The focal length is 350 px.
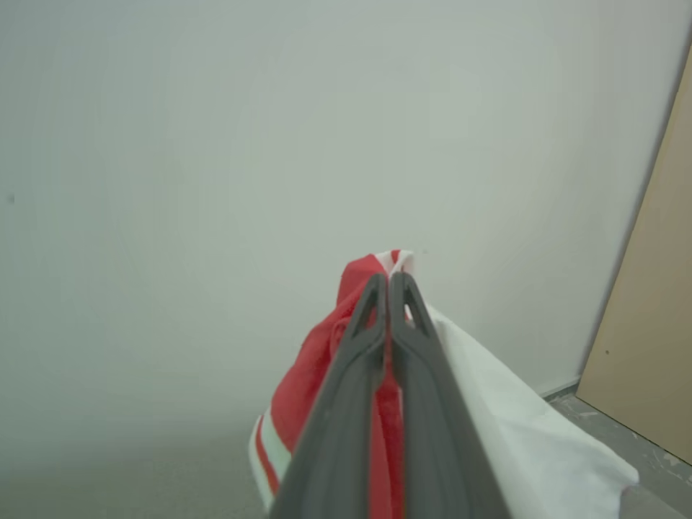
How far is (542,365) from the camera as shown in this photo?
3.309 feet

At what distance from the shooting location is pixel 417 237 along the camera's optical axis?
26.18 inches

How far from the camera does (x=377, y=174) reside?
1.933 ft

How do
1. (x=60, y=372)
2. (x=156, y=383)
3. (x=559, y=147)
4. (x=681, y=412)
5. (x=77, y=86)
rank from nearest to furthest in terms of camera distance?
(x=77, y=86)
(x=60, y=372)
(x=156, y=383)
(x=559, y=147)
(x=681, y=412)

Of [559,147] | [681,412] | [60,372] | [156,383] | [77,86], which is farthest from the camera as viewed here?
[681,412]

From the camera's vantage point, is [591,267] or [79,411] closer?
[79,411]

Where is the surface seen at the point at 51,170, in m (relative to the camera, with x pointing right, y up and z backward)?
(-0.323, 0.098, -0.404)

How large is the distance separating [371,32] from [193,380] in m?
0.585

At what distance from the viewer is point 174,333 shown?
1.667 ft

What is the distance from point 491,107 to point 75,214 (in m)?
0.681

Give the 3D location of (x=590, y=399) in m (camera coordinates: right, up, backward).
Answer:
(0.879, -0.506, -1.125)

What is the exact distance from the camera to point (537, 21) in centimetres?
63.5

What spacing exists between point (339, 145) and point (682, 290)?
1.063 metres

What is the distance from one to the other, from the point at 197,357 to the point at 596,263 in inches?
43.75

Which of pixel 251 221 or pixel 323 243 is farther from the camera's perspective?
pixel 323 243

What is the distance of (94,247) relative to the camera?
0.440 m

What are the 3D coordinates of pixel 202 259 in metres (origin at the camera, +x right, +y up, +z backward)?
(-0.197, 0.000, -0.502)

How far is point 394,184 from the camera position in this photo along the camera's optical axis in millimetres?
609

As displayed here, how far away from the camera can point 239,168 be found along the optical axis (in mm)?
493

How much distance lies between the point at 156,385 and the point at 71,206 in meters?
0.262

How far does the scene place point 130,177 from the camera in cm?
44.1

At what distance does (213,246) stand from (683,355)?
1.255m

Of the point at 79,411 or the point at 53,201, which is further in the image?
the point at 79,411
